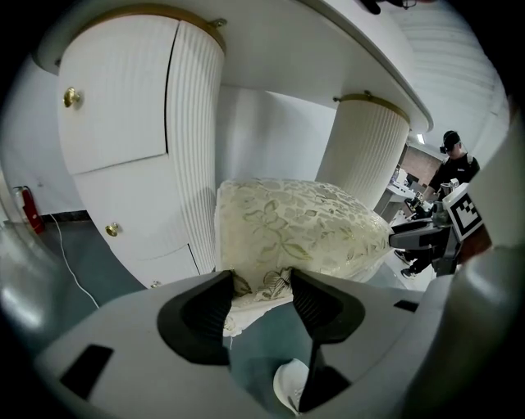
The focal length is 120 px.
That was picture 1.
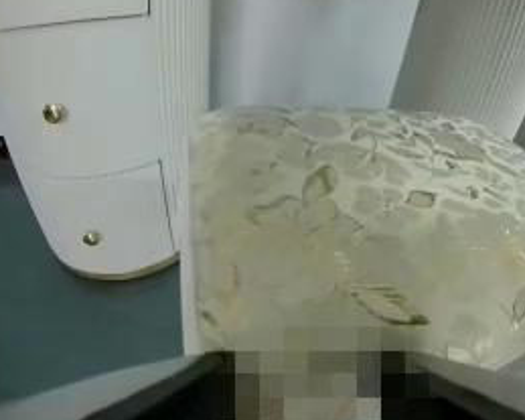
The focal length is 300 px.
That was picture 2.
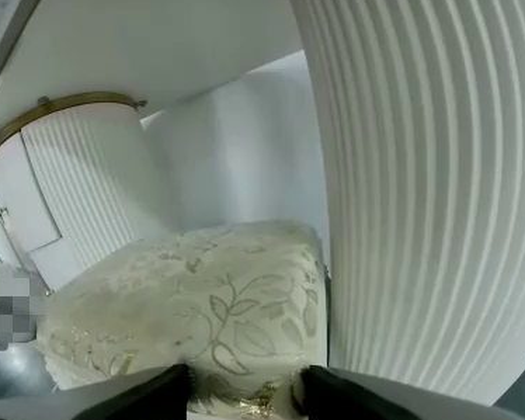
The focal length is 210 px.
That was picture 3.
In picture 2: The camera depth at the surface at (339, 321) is 9.8 centimetres.
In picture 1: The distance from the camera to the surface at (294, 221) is 11.8 centimetres.
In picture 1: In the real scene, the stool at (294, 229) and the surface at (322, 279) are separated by 5.1 centimetres, point to point.
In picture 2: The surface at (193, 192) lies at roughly 13.5 centimetres from the camera.
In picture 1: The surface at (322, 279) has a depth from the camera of 7.2 centimetres.
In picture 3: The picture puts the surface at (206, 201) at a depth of 65.5 centimetres.
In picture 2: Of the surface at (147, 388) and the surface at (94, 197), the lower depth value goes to the surface at (147, 388).
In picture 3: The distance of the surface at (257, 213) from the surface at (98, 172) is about 44.4 centimetres.
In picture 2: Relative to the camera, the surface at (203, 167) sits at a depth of 14.3 centimetres.
